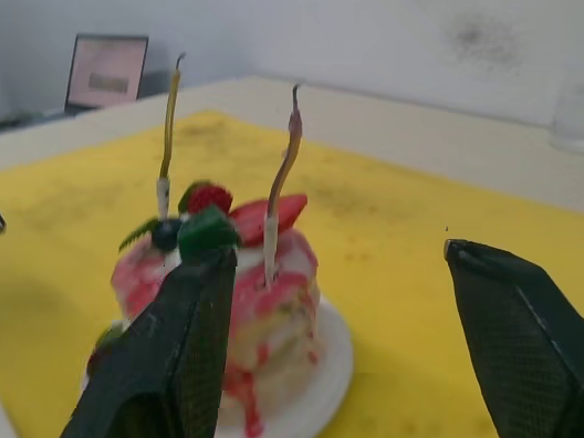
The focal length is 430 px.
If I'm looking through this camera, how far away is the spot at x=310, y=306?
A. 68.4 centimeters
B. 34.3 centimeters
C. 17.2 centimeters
C
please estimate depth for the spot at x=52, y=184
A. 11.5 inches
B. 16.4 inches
B
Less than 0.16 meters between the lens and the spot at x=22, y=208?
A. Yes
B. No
B
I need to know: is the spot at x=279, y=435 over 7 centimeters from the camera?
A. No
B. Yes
B
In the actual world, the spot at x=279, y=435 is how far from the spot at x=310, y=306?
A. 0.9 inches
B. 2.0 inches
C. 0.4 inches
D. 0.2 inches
B
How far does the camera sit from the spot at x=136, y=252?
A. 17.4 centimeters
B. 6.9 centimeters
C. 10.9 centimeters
A
